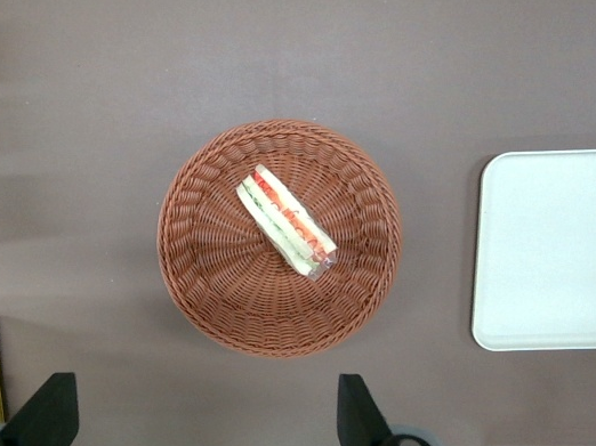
wrist cam: the sandwich above or below the jaws' center line, how far
Round it.

Up by 2 cm.

Would a 20 cm advance of the TCP along its approach vector fall short of the round reddish-brown wicker basket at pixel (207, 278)? True or false?

True.

What's the forward offset of the sandwich from the fingertips along the tool axis? Round it.

33 cm.

